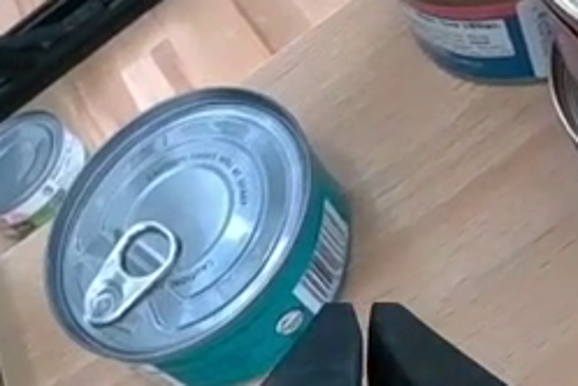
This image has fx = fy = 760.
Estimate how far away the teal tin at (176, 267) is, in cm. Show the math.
Real span: about 8.1 cm
Edges: (94, 350), (306, 138)
Span in pixels = sqrt((306 - 94)^2 + (350 - 138)^2) = 300 px
Depth = focal length * real span / span in pixels = 760 * 8.1 / 300 = 20.5 cm
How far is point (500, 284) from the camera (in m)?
0.195
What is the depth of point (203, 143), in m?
0.222
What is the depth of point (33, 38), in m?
0.589
